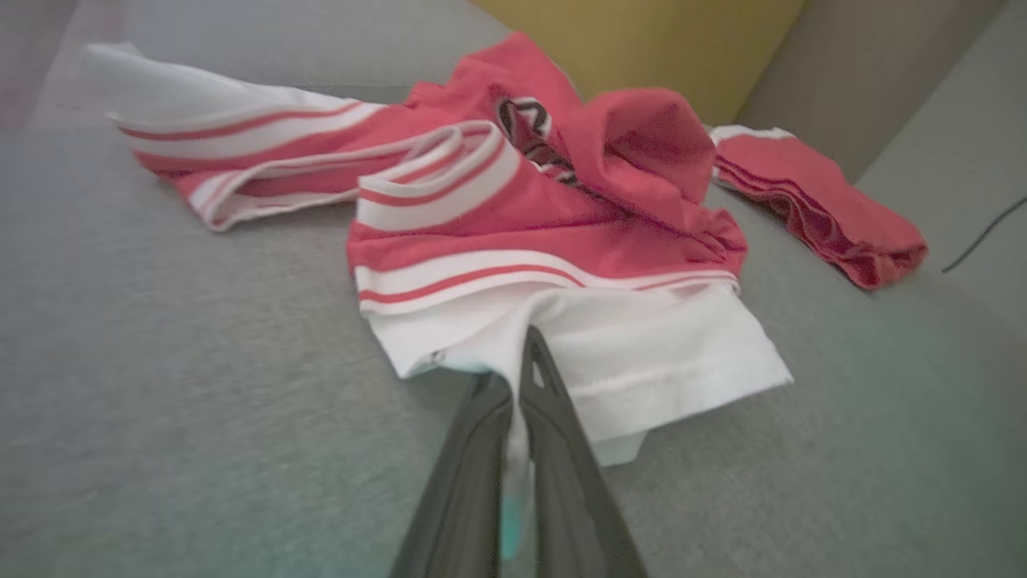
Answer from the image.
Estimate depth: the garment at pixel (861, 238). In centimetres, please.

25.7cm

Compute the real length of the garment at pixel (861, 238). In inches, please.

7.4in

